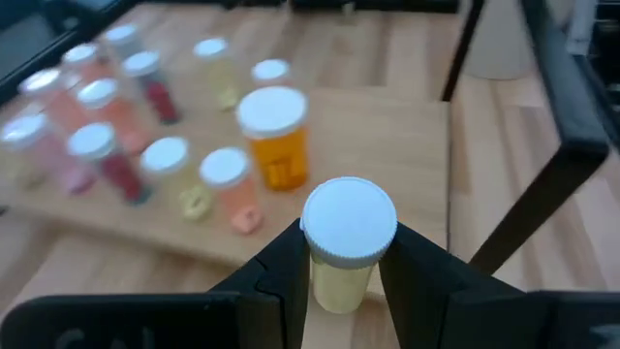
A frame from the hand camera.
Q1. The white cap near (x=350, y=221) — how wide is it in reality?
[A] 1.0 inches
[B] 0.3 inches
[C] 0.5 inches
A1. [A]

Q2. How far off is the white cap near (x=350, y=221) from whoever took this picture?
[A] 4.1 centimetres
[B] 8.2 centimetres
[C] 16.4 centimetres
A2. [B]

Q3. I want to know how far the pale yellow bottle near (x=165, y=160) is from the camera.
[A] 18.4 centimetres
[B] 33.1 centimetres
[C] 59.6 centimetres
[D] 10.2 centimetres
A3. [A]

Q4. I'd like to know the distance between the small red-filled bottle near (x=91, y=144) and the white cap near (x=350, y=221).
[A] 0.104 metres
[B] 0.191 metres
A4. [B]

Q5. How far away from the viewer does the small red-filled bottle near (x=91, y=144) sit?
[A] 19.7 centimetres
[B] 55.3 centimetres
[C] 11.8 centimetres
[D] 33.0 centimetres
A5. [A]

